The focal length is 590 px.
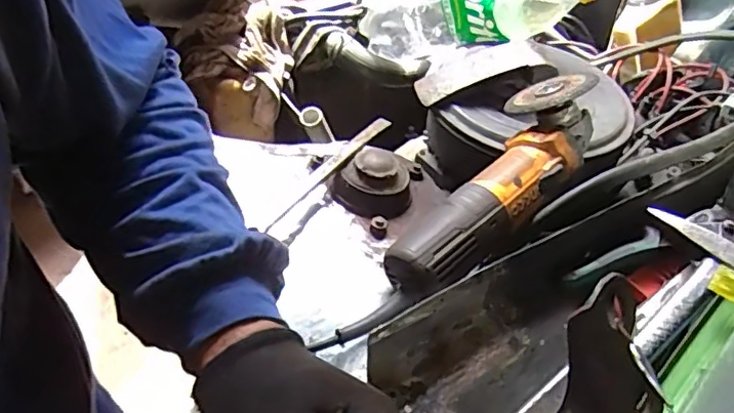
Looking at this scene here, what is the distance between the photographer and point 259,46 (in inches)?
32.13

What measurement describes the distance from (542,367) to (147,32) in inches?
14.89

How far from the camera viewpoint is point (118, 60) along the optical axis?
1.153 feet

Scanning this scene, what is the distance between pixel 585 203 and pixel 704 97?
1.499ft

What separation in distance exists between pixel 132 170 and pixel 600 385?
278mm

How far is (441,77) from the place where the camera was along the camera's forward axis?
0.661m

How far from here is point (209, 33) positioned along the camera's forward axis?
79.8 cm

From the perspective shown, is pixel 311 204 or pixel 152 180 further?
pixel 311 204

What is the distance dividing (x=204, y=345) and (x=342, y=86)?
0.612 metres

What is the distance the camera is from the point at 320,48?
0.859 meters

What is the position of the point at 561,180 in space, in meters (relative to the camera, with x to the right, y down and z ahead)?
(0.175, -0.023, 0.519)

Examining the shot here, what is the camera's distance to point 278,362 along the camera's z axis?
0.307 meters

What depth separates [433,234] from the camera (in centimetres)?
46.2

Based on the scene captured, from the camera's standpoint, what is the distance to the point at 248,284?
0.341 m

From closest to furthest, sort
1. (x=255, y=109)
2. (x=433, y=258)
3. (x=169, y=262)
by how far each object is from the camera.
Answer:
(x=169, y=262), (x=433, y=258), (x=255, y=109)

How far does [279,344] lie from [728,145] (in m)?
0.497

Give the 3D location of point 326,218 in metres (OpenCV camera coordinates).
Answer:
(-0.034, 0.010, 0.526)

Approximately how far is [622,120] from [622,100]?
0.037m

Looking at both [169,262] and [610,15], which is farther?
[610,15]

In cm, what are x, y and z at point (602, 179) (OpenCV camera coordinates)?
(21.3, -2.4, 51.8)

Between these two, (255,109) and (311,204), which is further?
(255,109)

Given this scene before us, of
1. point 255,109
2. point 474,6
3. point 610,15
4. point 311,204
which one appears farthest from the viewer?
point 610,15

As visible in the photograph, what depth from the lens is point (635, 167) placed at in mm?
515
